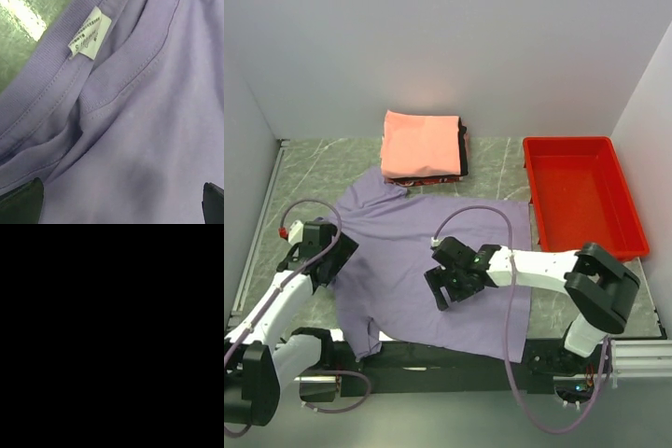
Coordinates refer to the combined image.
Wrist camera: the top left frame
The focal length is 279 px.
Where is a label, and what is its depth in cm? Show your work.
Location: (89, 34)
Opposite edges: (79, 53), (106, 16)
Span in the image = sqrt((106 - 79)**2 + (53 - 16)**2) = 46 px
Actual span ~ 2.7 cm
Depth = focal length * actual span / span in the image = 279 * 2.7 / 46 = 16.4 cm
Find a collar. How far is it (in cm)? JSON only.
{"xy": [28, 128], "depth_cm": 16.0}
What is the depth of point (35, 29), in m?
0.15
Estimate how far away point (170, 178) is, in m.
0.22
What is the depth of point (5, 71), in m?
0.15
